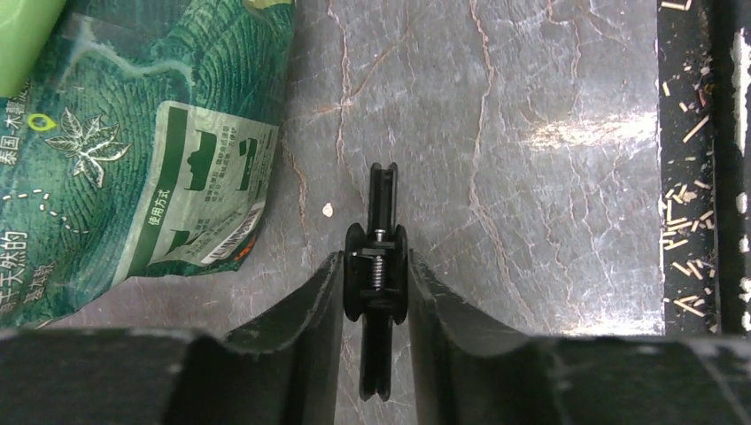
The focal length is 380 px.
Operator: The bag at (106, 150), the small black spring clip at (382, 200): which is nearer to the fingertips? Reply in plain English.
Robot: Among the bag at (106, 150) and the small black spring clip at (382, 200), the end effector's fingertips are closer to the small black spring clip.
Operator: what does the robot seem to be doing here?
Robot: It looks like it's picking up or putting down a small black clip.
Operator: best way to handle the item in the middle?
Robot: Hold it gently around the middle and avoid squeezing the ends so it doesn't spring open.
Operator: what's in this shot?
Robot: A black spring clip by the dark gripper fingers on a grey veined surface, with a green printed bag on the left and a dark strip with scattered pale pellets on the right.
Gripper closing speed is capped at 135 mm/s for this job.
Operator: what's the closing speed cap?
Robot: 135 mm/s
